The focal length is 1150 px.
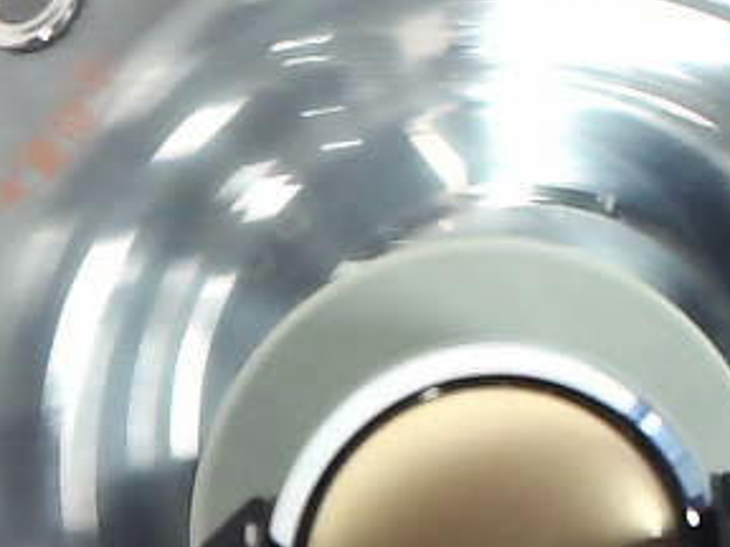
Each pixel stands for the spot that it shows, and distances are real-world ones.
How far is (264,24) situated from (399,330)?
89 mm

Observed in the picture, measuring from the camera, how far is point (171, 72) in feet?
0.676

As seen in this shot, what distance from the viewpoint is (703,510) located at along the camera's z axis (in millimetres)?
114

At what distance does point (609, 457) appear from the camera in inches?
4.42

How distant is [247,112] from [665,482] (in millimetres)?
134

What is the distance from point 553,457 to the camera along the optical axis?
4.43 inches

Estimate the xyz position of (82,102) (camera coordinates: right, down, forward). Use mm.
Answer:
(-47, -29, 203)

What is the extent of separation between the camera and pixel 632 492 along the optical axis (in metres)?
0.111

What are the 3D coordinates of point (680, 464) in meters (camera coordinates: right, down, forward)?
(0.032, 0.019, 0.114)

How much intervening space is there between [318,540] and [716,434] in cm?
5.3

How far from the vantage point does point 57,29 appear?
0.614 feet

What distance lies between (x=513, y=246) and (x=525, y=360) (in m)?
0.022

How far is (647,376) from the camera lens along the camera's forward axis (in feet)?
0.436

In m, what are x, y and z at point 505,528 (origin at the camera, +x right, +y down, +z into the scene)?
(0.014, 0.025, 0.112)

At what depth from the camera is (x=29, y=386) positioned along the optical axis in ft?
0.803

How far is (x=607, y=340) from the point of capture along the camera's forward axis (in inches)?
5.19

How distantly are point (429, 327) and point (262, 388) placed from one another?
0.85 inches

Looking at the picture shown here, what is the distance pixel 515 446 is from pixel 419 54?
128mm
